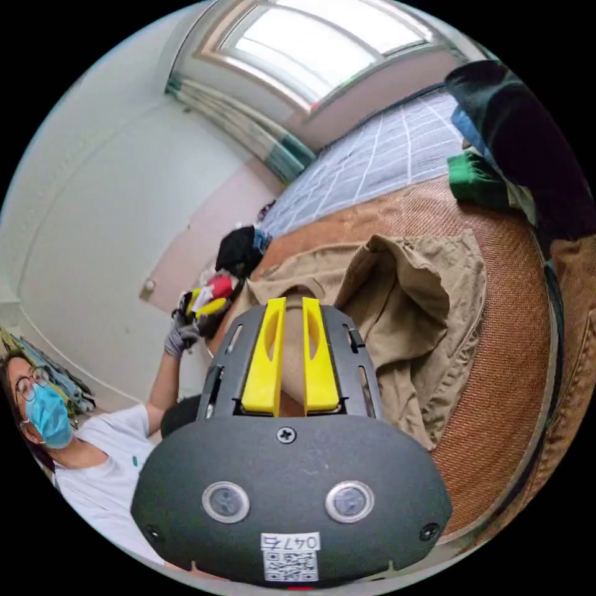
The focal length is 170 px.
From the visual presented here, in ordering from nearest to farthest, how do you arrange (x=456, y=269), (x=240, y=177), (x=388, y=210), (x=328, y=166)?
(x=456, y=269), (x=388, y=210), (x=328, y=166), (x=240, y=177)

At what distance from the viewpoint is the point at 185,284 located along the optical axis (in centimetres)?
169.9

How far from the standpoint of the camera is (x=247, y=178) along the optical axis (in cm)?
198.1

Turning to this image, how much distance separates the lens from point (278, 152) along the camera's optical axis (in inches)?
70.51

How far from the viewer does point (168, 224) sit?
1.532 metres

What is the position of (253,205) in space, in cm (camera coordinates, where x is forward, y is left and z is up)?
(206.5, 62.1, 130.1)

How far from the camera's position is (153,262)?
1.486m

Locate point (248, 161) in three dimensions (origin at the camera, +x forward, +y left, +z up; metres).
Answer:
(1.951, 0.749, 2.031)

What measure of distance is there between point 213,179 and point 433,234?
2.489 meters

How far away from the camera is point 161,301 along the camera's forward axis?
156.6 cm

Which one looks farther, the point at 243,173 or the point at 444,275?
the point at 243,173

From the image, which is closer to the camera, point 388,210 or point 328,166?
point 388,210

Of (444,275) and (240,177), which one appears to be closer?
(444,275)

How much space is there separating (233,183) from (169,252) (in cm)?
120.5

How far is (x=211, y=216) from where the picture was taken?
5.873ft

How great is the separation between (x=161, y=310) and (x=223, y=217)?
130.9 centimetres

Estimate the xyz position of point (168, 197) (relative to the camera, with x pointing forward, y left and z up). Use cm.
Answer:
(147.9, 155.5, 125.8)

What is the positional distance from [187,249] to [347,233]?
74.53 inches

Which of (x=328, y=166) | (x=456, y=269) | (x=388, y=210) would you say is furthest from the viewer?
(x=328, y=166)

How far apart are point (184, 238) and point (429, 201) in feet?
7.105

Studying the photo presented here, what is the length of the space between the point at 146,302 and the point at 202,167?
70.84 inches

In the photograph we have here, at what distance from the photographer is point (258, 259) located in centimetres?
107.4

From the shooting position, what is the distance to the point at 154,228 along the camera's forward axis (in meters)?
1.444
